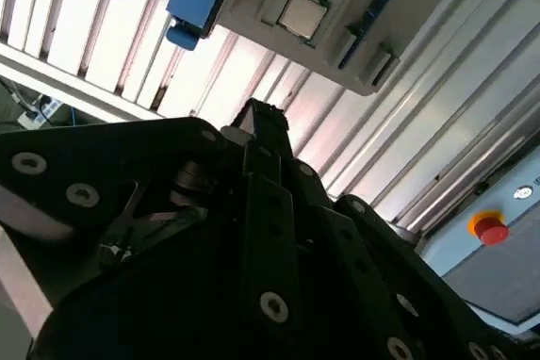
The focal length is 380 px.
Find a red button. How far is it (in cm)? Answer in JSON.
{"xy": [490, 229], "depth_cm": 38.6}
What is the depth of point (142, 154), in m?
0.09
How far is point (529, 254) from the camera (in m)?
0.43
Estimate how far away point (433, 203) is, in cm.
44.5
